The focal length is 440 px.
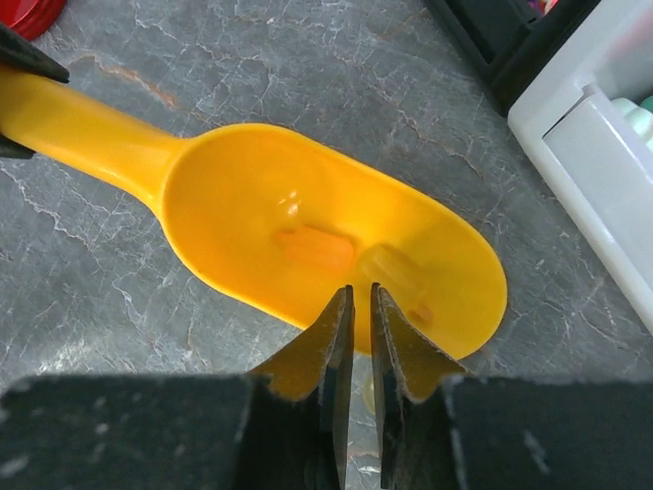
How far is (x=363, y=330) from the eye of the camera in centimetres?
15.3

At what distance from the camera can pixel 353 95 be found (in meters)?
0.196

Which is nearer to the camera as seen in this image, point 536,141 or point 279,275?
point 536,141

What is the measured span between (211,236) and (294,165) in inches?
1.43

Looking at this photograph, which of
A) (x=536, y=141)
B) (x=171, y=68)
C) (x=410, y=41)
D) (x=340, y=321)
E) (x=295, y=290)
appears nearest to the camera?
(x=340, y=321)

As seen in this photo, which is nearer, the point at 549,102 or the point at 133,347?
the point at 549,102

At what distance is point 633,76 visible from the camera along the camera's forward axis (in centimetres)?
12.8

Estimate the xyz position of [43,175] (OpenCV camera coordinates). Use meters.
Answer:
(-0.151, -0.038, 0.250)

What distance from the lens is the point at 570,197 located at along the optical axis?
0.127m

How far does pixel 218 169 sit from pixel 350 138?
2.64 inches

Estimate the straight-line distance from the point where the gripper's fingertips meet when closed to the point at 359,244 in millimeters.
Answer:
20

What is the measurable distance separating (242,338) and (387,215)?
83 mm

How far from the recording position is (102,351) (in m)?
0.211

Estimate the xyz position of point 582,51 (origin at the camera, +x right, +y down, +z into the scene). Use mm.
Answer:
(69, -52, 113)

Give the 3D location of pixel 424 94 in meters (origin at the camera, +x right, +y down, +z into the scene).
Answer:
(0.042, -0.064, 0.184)

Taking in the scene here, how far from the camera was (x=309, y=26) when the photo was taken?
21.2cm

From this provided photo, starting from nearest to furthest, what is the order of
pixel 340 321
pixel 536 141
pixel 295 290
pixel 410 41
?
1. pixel 340 321
2. pixel 536 141
3. pixel 295 290
4. pixel 410 41

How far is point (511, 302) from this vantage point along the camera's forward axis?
155 millimetres

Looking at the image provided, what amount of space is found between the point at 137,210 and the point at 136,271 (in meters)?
0.030

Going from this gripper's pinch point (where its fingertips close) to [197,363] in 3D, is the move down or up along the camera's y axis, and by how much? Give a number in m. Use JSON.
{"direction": "down", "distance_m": 0.033}

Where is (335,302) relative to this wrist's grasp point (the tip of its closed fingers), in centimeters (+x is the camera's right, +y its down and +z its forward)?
(-0.9, -0.1, -2.2)

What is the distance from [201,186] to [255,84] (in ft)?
0.294

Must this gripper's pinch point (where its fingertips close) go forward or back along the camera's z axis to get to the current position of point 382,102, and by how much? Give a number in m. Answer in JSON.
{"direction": "forward", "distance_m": 0.041}

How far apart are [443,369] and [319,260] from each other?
3.37 inches

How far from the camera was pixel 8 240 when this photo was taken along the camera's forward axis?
0.811 feet

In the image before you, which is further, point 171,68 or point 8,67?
point 171,68

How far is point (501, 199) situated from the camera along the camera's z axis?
16.4cm
